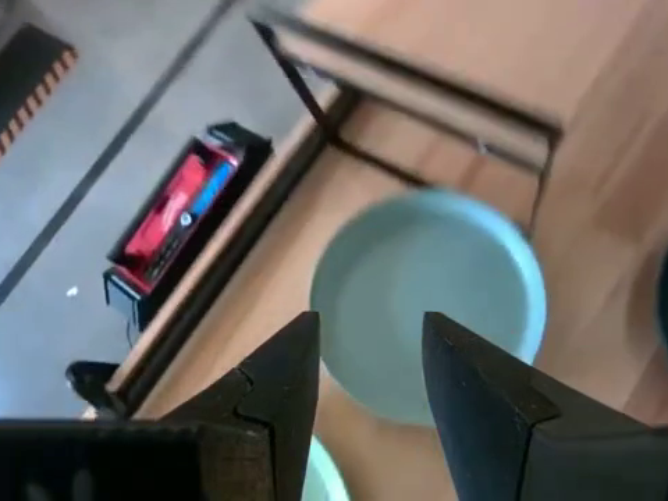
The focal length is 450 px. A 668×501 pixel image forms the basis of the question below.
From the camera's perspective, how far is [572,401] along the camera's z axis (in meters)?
0.06

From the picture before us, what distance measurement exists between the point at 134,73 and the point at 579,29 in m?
1.94

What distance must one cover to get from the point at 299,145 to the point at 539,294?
0.26 m

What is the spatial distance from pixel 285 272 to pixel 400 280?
108 millimetres

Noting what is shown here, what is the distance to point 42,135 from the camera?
1.98 metres

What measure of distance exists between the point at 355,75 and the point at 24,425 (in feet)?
0.93

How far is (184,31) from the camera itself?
191.7cm

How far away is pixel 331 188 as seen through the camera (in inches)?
17.25

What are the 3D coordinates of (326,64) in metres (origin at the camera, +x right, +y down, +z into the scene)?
(-0.005, -0.123, 0.298)

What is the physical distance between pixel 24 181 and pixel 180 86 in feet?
2.64

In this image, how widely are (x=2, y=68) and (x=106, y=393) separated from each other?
8.301 ft

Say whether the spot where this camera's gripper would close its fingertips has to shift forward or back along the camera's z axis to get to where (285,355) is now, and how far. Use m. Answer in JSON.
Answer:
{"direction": "back", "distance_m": 0.031}

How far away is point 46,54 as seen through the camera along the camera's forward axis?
2.15 m

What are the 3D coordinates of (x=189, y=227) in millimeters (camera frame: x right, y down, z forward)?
(-335, -53, 1049)

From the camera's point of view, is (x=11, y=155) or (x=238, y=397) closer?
(x=238, y=397)

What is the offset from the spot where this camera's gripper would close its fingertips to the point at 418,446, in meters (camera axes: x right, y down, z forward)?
(0.054, 0.131, 0.235)

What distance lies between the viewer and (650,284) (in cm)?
33.3

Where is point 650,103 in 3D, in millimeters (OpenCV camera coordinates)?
(266, -123, 375)

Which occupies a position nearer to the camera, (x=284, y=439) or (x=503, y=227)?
(x=284, y=439)

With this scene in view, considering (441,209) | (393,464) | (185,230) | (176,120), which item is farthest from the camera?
(176,120)

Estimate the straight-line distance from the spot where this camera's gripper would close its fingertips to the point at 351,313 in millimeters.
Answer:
286

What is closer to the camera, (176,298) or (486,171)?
(486,171)

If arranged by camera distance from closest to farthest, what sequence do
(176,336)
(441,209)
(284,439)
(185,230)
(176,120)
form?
(284,439)
(441,209)
(176,336)
(185,230)
(176,120)

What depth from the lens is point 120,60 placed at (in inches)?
78.02

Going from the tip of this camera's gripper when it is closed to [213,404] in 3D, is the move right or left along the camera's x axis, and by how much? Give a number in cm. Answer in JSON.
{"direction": "left", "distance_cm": 2.7}

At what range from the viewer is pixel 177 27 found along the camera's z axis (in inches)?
76.33

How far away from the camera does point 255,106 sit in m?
1.66
